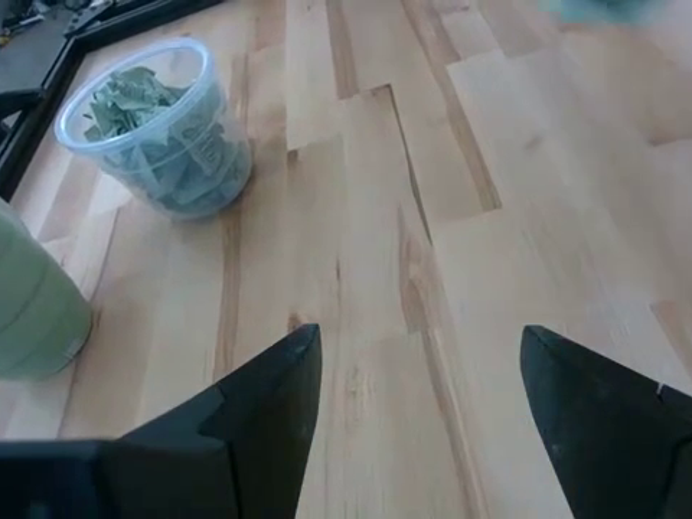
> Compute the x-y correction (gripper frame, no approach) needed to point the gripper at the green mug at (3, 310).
203mm left and 47mm down.
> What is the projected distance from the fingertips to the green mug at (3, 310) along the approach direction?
About 116mm.
